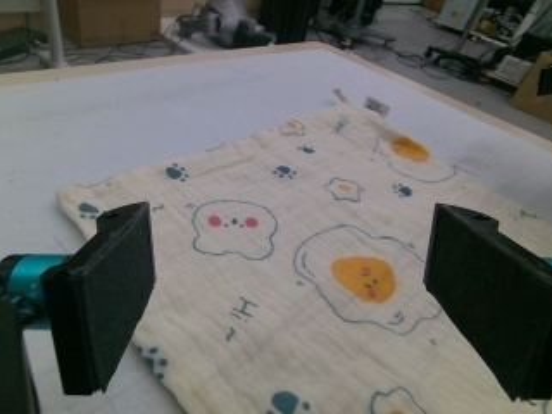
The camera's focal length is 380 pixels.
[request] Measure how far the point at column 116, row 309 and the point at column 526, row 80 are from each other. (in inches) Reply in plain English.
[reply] Straight line: 130.6 inches.
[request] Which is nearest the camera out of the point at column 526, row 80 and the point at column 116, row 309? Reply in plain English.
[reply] Pretty sure it's the point at column 116, row 309.
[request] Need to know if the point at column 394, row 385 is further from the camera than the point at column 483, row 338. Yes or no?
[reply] Yes.
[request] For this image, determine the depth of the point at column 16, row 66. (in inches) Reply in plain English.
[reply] Close to 67.1 inches.
